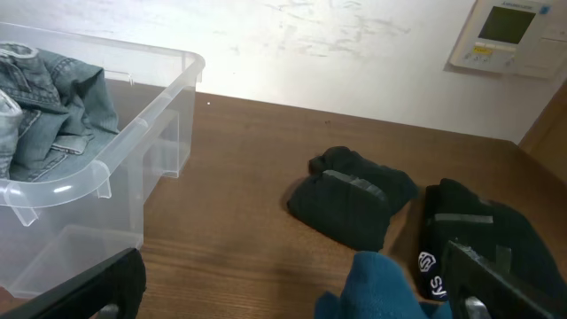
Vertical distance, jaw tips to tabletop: 163 millimeters
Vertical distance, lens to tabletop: 243 millimeters
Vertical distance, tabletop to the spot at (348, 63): 110 millimeters
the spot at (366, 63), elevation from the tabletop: 116 millimeters
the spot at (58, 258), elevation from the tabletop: 52 millimeters
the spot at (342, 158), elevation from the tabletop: 34 millimeters
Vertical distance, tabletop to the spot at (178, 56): 132 millimeters
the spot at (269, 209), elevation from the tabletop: 0 millimeters
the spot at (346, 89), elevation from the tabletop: 55 millimeters
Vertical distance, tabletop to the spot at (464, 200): 49 millimeters
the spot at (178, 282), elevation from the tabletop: 0 millimeters
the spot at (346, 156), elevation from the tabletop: 35 millimeters
